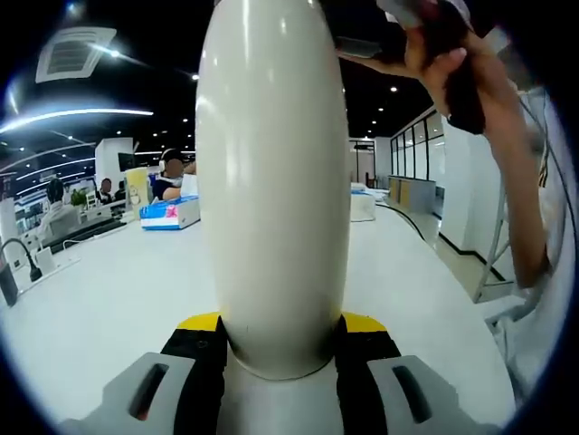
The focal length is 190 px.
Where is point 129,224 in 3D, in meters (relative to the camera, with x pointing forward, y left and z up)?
(0.460, 0.518, 0.000)

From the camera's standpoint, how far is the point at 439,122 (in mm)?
2830

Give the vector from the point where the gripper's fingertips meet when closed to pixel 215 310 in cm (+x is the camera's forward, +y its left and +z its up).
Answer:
(1.3, 5.8, -2.0)

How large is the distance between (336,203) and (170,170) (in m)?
1.70

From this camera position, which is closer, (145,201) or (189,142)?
(145,201)

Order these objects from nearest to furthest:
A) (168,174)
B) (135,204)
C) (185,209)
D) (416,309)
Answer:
(416,309), (185,209), (135,204), (168,174)

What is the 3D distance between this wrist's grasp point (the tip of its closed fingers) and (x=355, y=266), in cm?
10.9

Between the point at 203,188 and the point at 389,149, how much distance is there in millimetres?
6756

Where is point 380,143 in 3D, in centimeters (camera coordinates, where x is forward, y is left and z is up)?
(530.1, -290.6, 259.3)

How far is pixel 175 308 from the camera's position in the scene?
133 millimetres

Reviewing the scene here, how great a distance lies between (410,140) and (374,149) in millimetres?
1246

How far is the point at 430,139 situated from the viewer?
3.41 meters

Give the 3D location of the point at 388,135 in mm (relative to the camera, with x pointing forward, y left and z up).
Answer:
(5273, -3267, 2944)

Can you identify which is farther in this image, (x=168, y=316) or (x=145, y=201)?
(x=145, y=201)

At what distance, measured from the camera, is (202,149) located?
0.06 meters

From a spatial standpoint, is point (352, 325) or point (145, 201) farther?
point (145, 201)

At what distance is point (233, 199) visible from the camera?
6.2 centimetres

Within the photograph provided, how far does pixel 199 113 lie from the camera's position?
0.06 meters

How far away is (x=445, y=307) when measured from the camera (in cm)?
11.1

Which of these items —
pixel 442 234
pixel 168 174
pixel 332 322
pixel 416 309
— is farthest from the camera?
pixel 442 234

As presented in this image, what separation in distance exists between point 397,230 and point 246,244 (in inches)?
12.94

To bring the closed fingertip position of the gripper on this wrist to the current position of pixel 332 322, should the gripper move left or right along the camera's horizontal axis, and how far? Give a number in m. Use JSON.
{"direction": "right", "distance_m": 0.022}

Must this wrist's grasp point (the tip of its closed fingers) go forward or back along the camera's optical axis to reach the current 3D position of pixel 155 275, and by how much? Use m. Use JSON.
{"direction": "forward", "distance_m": 0.061}

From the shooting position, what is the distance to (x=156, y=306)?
13.0 centimetres

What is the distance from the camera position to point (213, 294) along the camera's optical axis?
0.16 meters

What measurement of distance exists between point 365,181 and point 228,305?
5.95m

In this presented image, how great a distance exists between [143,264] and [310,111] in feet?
0.91
